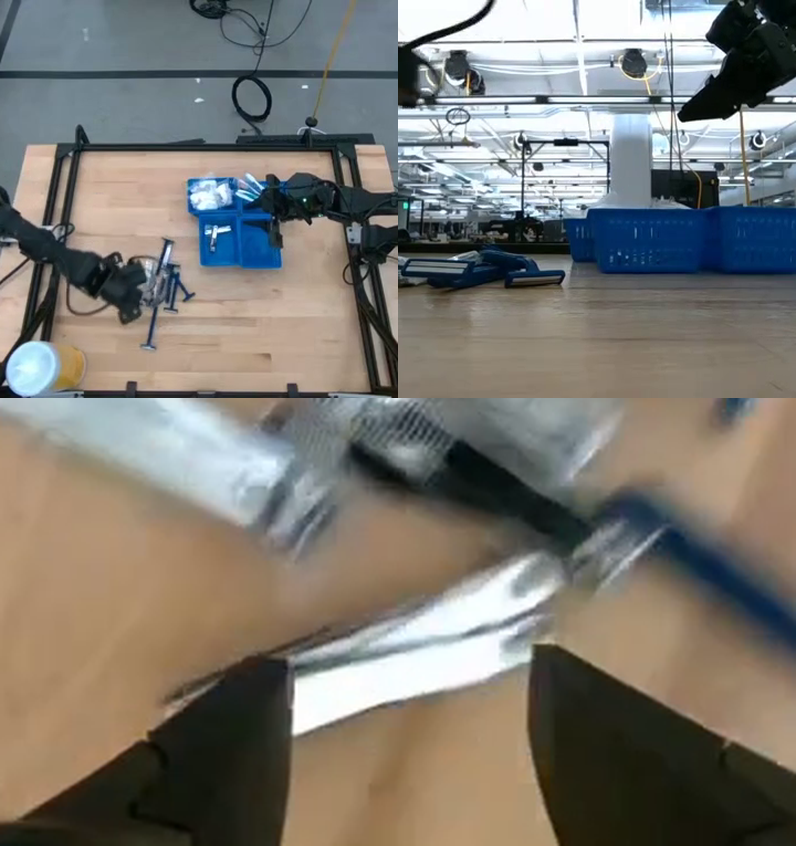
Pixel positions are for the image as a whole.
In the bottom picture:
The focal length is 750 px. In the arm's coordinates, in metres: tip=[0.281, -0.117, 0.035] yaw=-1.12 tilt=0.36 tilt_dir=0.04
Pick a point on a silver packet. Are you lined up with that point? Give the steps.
Silver packet: pixel (428, 638)
Going straight down, the gripper lands at: (361, 633)
Error right in the image ~ 0.013 m
Error up in the image ~ -0.002 m
Image right, in the arm's axes = (cos(yaw), sin(yaw)) = (cos(-1.12), sin(-1.12)) = (0.436, -0.900)
Image up, in the arm's axes = (-sin(yaw), cos(yaw)) = (0.900, 0.436)
Move = error right * image right + error up * image up = 0.013 * (0.436, -0.900) + (-0.002) * (0.900, 0.436) = (0.004, -0.013) m
Goal = tip + move = (0.281, -0.117) + (0.004, -0.013) = (0.285, -0.130) m
Length of the move = sqrt(0.004**2 + (-0.013)**2) = 0.014 m
Lined up (within 0.02 m)? 0.014 < 0.02, so yes
